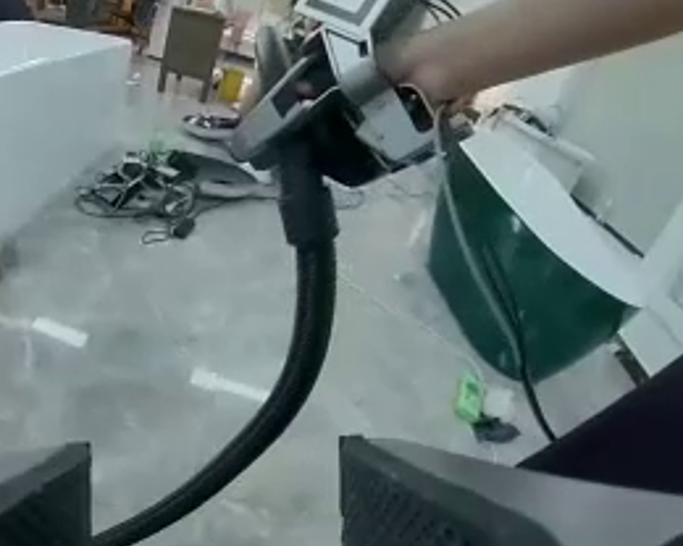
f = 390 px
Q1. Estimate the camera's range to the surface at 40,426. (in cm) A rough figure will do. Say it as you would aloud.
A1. Sixty-eight centimetres

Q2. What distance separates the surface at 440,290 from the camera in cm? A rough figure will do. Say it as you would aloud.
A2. Two hundred one centimetres

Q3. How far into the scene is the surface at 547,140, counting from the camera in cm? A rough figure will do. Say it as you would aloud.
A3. Two hundred eighty-eight centimetres

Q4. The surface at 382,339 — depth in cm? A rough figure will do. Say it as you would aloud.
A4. One hundred fifty centimetres

